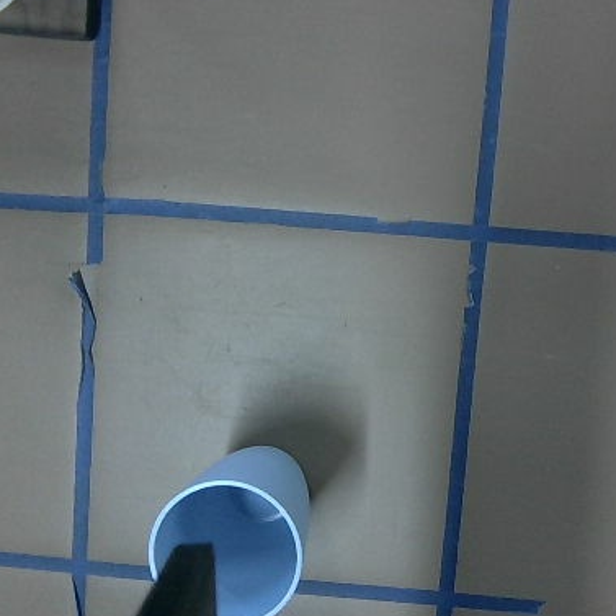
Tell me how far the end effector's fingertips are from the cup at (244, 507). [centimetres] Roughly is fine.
roughly 35 centimetres
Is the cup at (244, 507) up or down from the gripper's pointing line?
down
